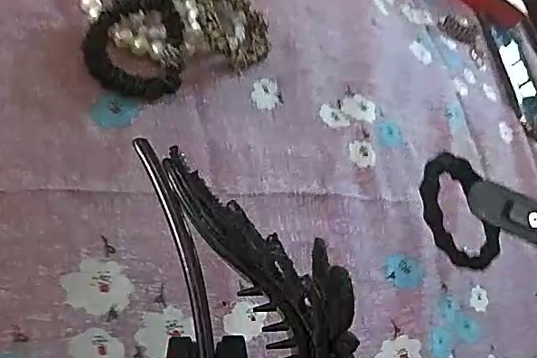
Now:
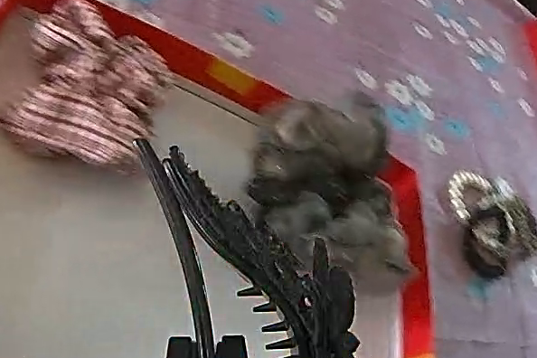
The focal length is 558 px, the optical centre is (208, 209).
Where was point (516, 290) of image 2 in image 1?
[211, 114]
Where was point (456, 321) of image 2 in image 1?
[40, 164]
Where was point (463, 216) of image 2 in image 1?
[95, 16]
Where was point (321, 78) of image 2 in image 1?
out of view
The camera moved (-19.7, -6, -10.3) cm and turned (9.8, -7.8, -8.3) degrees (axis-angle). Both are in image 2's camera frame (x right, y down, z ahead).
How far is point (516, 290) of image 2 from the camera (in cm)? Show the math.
In image 1: (211, 114)
Lens distortion: too large to triangulate
Depth ~ 38.1 cm
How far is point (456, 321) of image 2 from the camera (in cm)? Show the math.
In image 1: (40, 164)
Lens distortion: too large to triangulate
Depth ~ 33.0 cm
